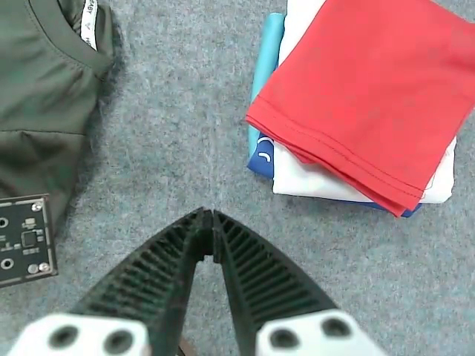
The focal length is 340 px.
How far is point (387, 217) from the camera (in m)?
0.33
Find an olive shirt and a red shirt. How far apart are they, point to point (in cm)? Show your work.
Olive shirt: pixel (45, 88), depth ≈ 25.9 cm
Red shirt: pixel (370, 96), depth ≈ 26.6 cm
Gap in the image plane ≈ 25.1 cm
Depth gap = 26.6 - 25.9 = 0.7 cm
Straight-line distance = sqrt(gap in the image plane^2 + depth gap^2) = sqrt(25.1^2 + 0.7^2) = 25.1 cm
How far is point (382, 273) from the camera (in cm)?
32.6
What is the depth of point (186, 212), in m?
0.29
